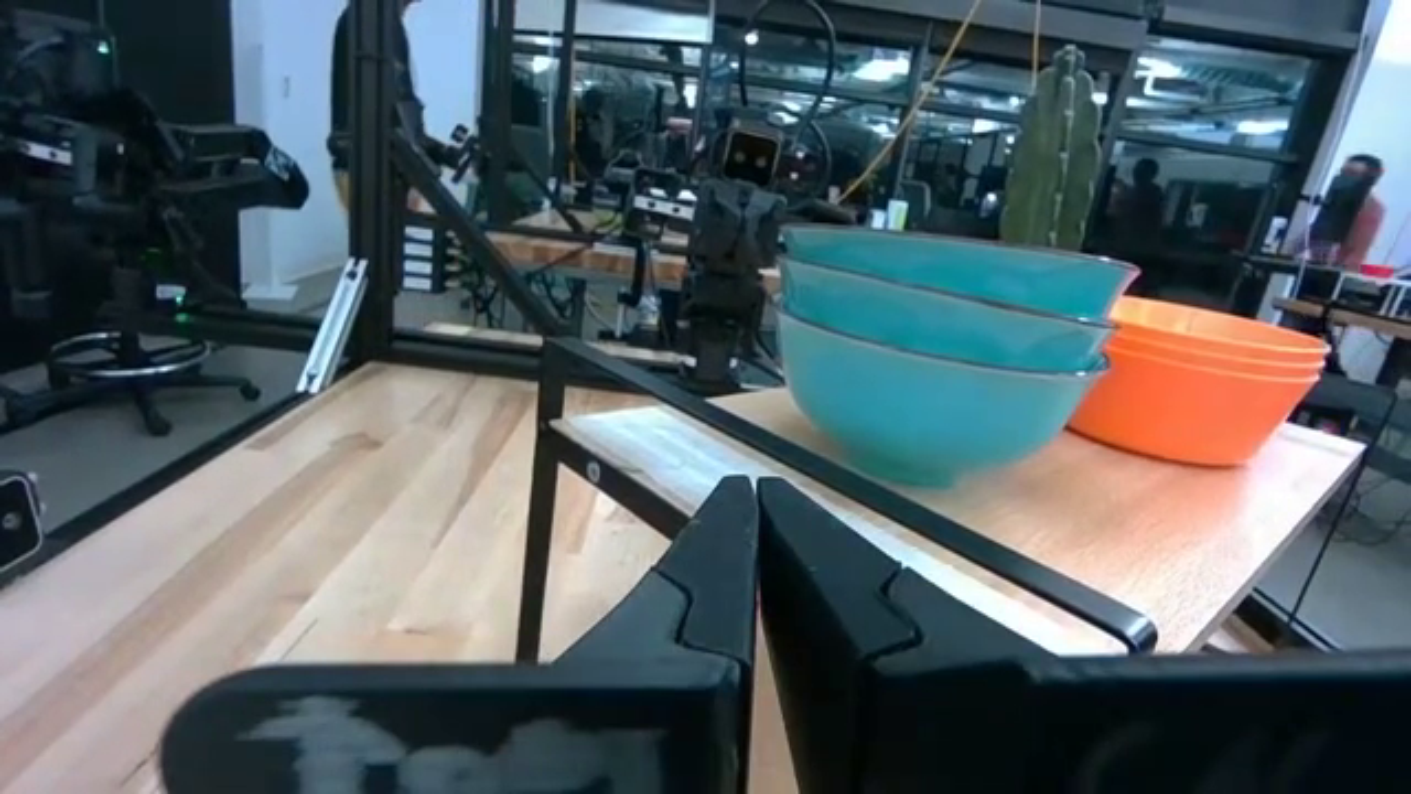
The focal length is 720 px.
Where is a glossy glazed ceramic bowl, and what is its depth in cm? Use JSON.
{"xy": [1046, 279], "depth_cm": 19.9}
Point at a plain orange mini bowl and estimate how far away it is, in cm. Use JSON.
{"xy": [1182, 353], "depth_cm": 30.9}
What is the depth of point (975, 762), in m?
0.045
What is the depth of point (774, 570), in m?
0.091
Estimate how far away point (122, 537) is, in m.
0.411
